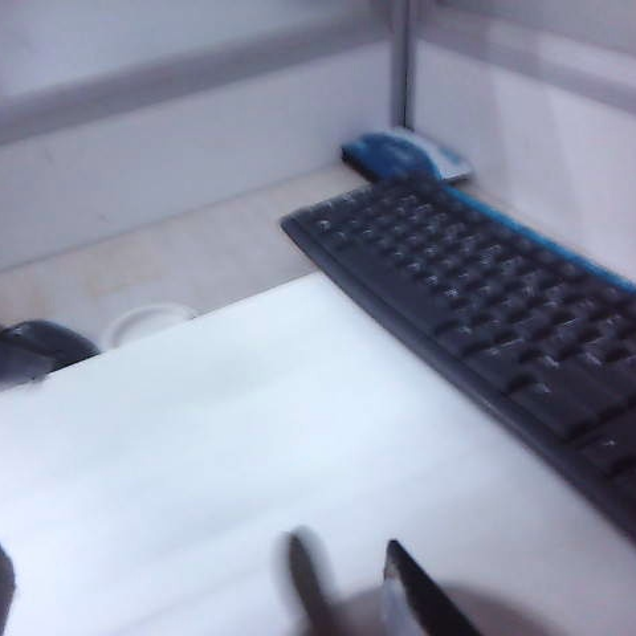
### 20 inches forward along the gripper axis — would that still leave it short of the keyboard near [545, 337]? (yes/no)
No

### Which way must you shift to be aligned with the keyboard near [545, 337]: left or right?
right

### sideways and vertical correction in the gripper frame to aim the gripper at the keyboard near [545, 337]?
6.8 inches to the right, 4.4 inches down

